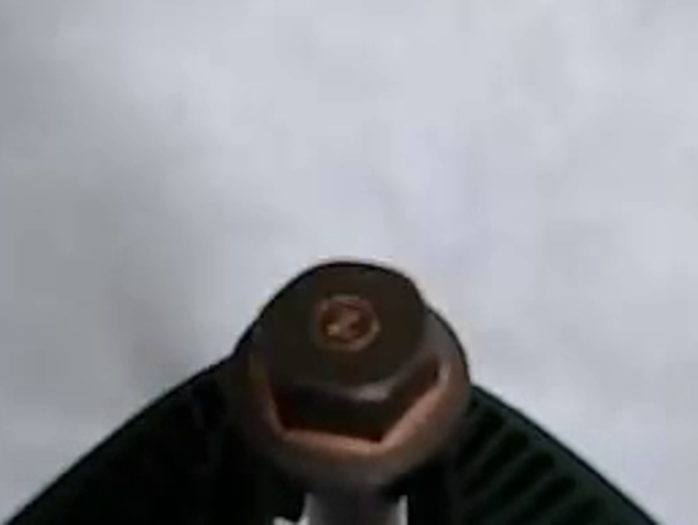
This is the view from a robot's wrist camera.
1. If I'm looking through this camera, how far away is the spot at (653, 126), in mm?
About 149 mm.
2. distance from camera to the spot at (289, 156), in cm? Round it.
Looks like 15 cm.
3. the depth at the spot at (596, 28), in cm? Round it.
14 cm from the camera.
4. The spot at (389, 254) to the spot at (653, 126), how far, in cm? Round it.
Estimated: 4 cm.
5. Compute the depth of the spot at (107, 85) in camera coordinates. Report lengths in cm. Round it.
The camera is 15 cm from the spot at (107, 85).
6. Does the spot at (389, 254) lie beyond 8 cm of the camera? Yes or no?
yes
